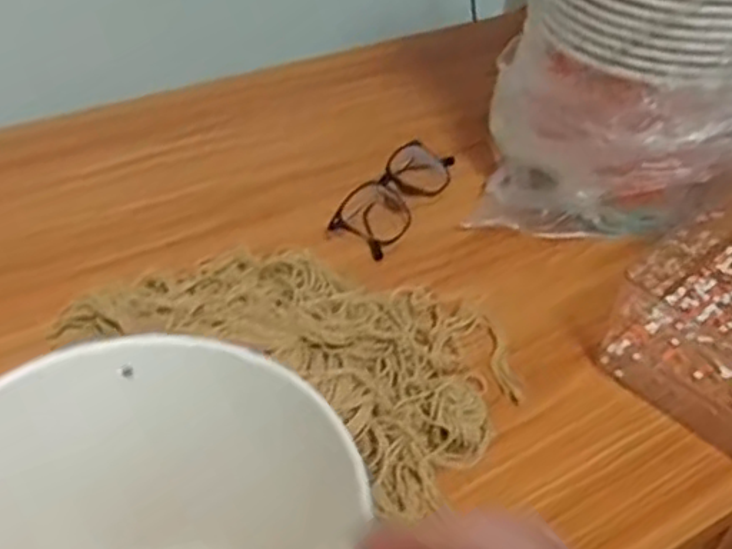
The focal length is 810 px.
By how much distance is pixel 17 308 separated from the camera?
1.969ft

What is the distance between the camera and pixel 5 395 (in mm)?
312

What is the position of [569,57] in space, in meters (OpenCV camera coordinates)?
(0.135, -0.144, 0.539)

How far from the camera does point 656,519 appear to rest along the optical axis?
449mm

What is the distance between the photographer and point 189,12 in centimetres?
120.0

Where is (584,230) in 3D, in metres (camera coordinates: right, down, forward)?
(0.164, -0.033, 0.609)

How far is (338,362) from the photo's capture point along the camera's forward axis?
441 millimetres

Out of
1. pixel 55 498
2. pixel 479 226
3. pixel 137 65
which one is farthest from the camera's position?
pixel 137 65

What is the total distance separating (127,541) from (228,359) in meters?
0.08

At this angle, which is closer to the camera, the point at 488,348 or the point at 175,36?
the point at 488,348

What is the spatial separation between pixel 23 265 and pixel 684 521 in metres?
0.48

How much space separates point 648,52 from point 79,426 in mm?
396

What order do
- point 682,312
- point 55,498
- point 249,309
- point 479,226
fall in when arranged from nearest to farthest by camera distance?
point 55,498
point 249,309
point 682,312
point 479,226

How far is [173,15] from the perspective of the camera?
119.1 centimetres

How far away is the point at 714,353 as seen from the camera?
51.5 centimetres

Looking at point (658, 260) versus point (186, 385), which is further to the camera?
point (658, 260)

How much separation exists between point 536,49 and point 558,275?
0.520 ft

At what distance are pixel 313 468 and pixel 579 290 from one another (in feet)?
1.02

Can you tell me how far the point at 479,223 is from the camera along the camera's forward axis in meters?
0.60

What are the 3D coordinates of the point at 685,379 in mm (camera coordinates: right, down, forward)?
(199, 65, 504)

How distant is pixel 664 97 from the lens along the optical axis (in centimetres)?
51.3

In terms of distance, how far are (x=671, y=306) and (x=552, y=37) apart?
0.20 meters

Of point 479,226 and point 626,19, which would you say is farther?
point 479,226
